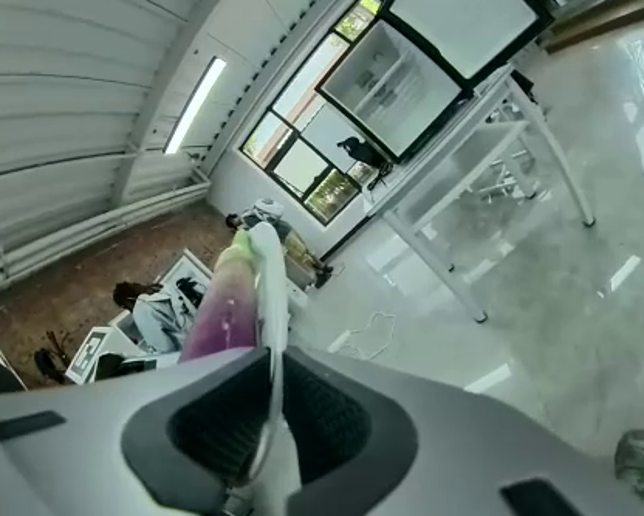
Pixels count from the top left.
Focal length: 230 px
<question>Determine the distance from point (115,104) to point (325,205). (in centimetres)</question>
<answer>Estimated: 330.7 cm.</answer>
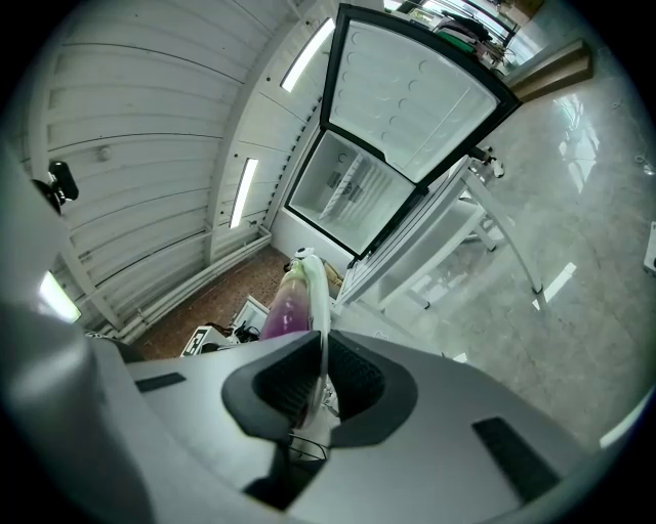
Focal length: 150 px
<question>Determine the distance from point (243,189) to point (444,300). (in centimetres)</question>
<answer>Estimated: 277.5 cm.</answer>
